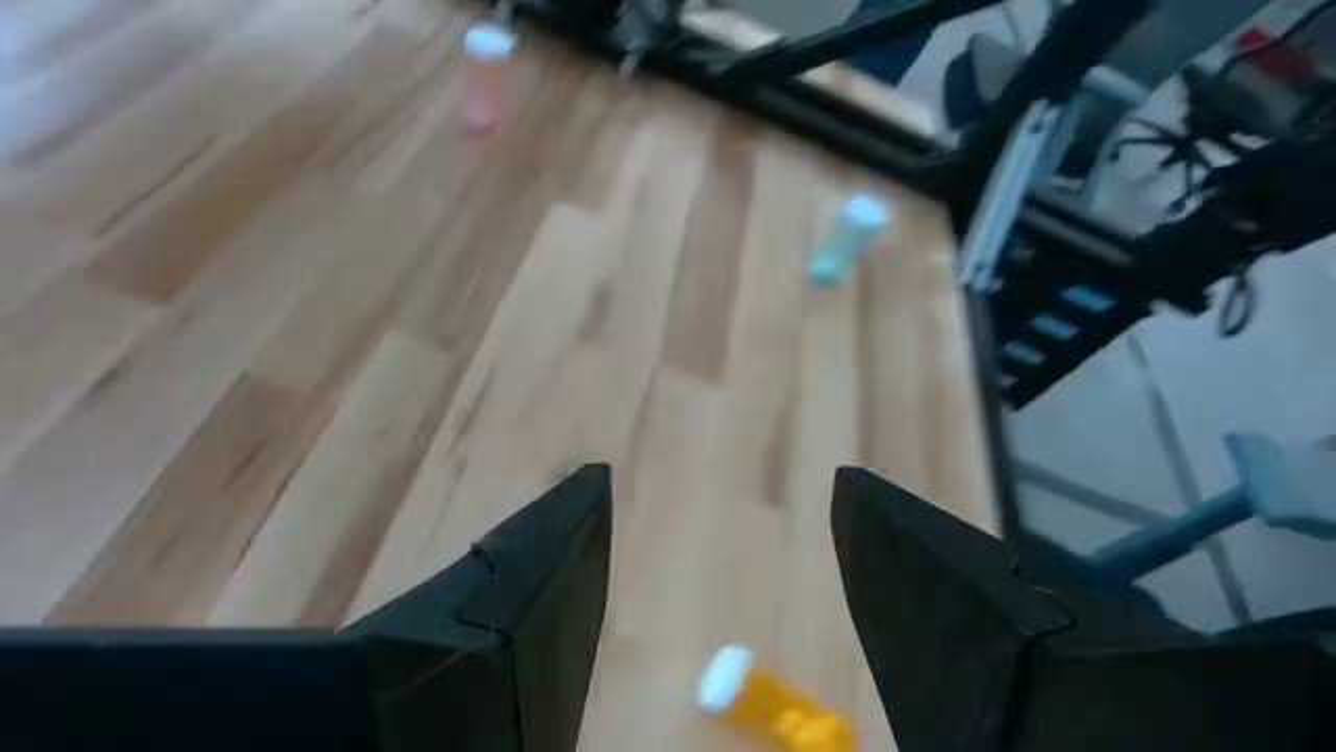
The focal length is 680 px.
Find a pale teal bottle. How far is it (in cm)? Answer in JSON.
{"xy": [865, 218], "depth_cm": 43.3}
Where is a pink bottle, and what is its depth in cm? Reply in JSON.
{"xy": [489, 40], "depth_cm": 40.0}
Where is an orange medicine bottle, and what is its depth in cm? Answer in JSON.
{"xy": [744, 696], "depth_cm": 27.5}
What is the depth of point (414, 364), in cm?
32.6
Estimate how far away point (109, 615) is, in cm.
22.9
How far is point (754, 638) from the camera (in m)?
0.31
